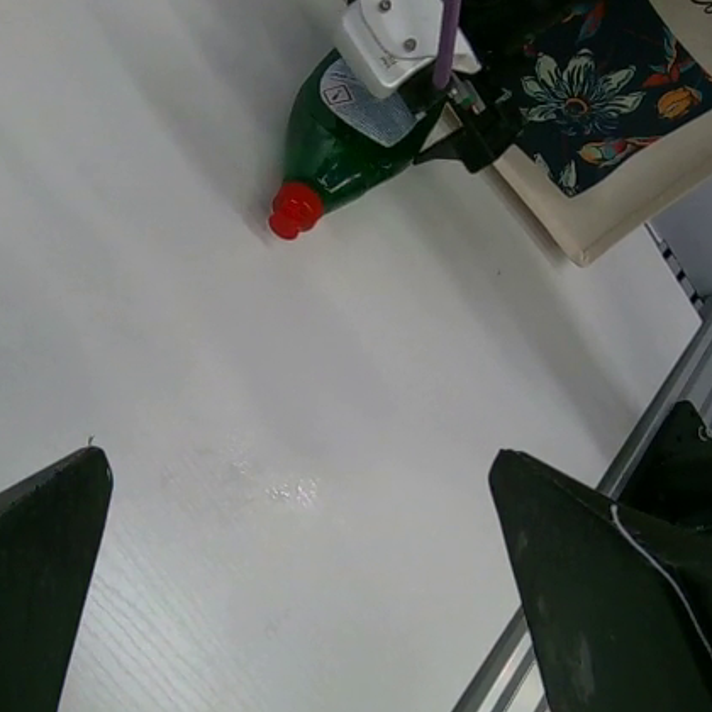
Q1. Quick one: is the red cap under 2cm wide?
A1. no

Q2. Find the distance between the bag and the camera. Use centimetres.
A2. about 46.4cm

